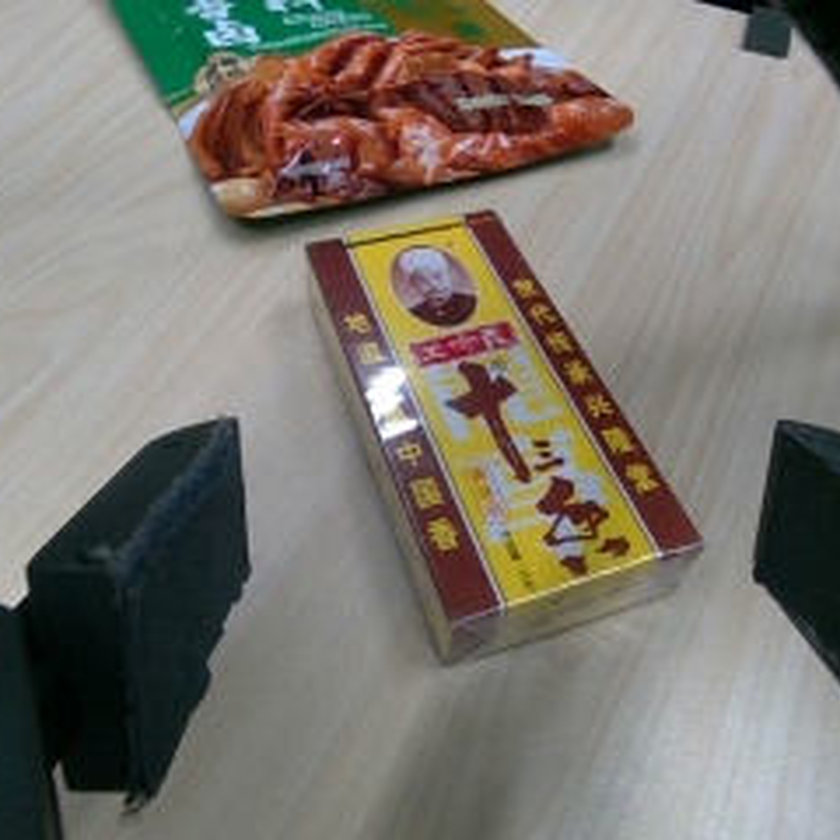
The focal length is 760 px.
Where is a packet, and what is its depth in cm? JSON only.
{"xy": [348, 99], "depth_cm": 28.4}
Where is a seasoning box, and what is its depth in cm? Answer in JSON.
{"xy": [547, 533], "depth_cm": 16.1}
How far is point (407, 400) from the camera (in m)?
0.181
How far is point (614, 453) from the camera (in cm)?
17.5
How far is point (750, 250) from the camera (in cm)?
26.3
